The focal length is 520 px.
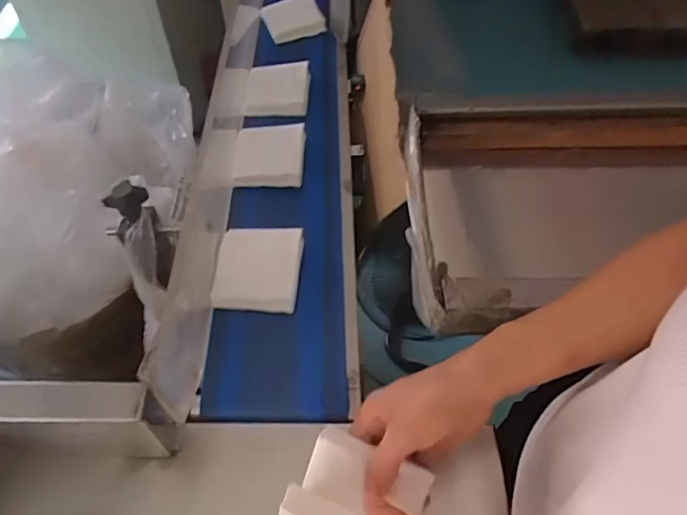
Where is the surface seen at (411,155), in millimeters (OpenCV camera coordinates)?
(80, -122, 629)

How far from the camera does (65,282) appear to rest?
2.730ft

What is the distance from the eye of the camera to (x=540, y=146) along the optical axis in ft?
2.175

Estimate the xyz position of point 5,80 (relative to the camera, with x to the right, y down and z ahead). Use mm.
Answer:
(-594, -311, 863)

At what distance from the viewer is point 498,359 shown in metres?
0.398

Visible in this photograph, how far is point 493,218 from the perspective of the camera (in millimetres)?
733

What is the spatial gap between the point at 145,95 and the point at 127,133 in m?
0.083

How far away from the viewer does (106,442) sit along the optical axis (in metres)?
0.461

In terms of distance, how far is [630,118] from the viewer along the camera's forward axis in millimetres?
640

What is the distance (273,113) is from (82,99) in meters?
0.430

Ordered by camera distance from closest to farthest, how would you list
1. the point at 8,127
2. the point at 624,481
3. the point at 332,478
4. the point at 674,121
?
the point at 624,481
the point at 332,478
the point at 674,121
the point at 8,127

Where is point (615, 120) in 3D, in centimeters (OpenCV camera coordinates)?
(32.0, -16.2, 64.1)

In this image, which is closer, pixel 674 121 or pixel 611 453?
pixel 611 453

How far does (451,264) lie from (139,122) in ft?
2.205

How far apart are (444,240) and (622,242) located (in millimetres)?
232

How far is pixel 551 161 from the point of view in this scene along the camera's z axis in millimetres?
679

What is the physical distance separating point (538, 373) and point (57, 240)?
0.753 metres

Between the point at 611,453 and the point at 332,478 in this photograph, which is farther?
the point at 332,478

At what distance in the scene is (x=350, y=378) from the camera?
0.520 metres

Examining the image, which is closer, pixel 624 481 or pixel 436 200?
pixel 624 481

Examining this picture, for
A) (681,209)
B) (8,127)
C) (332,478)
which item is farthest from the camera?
(8,127)

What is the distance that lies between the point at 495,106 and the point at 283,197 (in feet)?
0.924

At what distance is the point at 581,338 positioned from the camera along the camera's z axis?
400 mm
